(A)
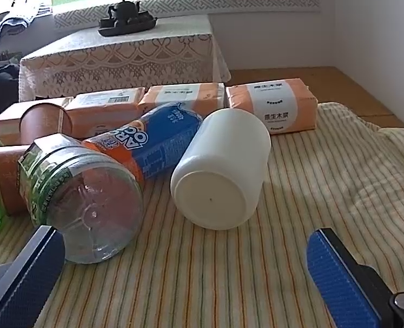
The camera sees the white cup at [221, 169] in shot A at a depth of 0.247 metres.
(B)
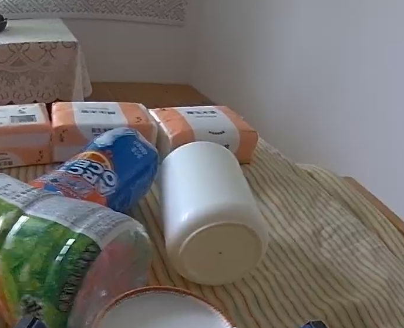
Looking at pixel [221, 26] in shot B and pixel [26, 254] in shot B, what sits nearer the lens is pixel [26, 254] in shot B.
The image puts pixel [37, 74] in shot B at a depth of 0.924 metres.
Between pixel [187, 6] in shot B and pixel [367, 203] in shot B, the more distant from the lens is pixel [187, 6] in shot B.
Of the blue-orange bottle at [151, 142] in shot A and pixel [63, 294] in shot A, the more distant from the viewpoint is the blue-orange bottle at [151, 142] in shot A.
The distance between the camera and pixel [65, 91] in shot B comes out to 0.980 metres.
